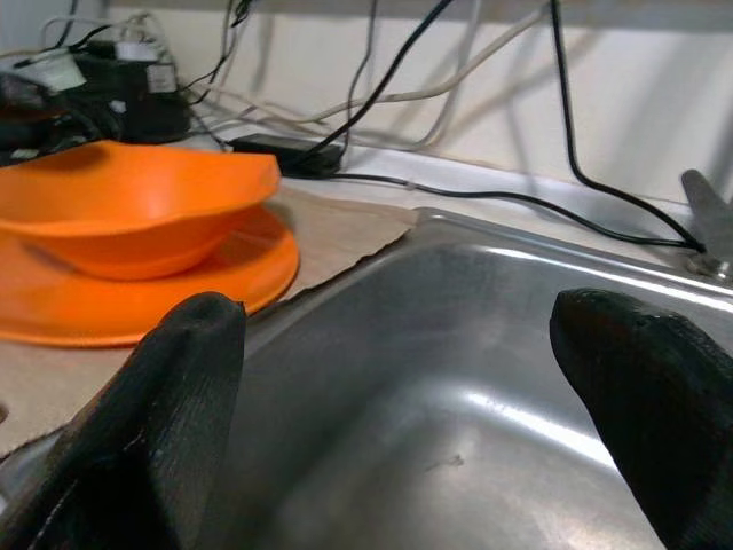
<question>Distance of the point at column 460, row 339 from the lens?
A: 20.5 cm B: 29.4 cm C: 60.4 cm D: 42.1 cm</question>
<answer>D</answer>
<question>Is the camera more than 29 cm away from the point at column 510, row 189?
A: No B: Yes</question>
<answer>B</answer>
<question>How far is the point at column 197, row 93 located from the point at column 510, row 189?
A: 22.5 cm B: 46.8 cm C: 97.1 cm</question>
<answer>B</answer>
<question>How far does the camera sit from the point at column 519, row 221?
A: 44.3 cm B: 72.0 cm</question>
<answer>A</answer>
<question>Is the point at column 589, row 284 more than 90 cm from where the picture was taken?
A: Yes B: No</question>
<answer>B</answer>
<question>What is the distance between the camera and the point at column 197, row 93?
A: 39.4 cm B: 66.6 cm</question>
<answer>B</answer>
<question>What is the true 3D distance from the point at column 519, row 221 to the point at column 460, row 339?
A: 57.1 cm B: 21.0 cm C: 12.7 cm D: 34.6 cm</question>
<answer>C</answer>
